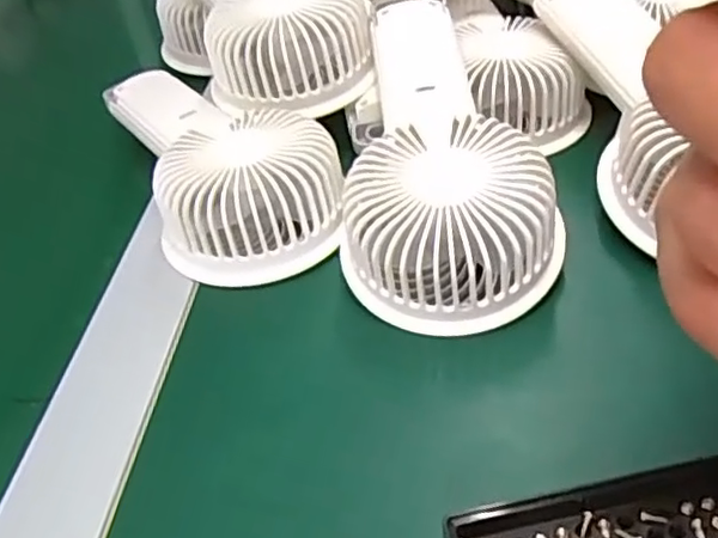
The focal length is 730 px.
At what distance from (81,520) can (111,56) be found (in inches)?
59.27

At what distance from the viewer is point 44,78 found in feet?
6.05

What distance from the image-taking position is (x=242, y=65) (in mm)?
350

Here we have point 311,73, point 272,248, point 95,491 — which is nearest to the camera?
point 272,248

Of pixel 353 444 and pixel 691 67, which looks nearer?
pixel 691 67

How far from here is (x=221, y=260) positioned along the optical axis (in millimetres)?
310

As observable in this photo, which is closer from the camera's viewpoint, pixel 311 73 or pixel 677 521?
pixel 677 521

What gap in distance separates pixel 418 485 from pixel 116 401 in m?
0.34

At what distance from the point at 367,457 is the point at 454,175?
0.57 m

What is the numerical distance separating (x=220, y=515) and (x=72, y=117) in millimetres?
1468

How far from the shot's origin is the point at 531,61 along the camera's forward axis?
13.95 inches

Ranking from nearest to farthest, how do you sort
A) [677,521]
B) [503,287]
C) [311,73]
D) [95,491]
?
[677,521] < [503,287] < [311,73] < [95,491]

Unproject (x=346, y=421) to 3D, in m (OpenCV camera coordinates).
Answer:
(-0.014, 0.166, 0.788)

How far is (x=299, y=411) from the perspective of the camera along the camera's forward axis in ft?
2.57

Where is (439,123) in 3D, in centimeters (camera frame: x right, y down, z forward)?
(3.3, -5.9, 29.6)

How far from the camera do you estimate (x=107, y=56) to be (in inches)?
75.96

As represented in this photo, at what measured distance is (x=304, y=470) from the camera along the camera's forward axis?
2.518 ft

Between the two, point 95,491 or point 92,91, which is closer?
point 95,491

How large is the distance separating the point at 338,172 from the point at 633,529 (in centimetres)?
19.5

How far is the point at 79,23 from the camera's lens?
186.4 centimetres

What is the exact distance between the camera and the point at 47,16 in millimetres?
1805

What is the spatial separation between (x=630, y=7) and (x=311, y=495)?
576 millimetres

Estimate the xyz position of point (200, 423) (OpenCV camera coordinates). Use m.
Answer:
(-0.163, 0.160, 0.751)
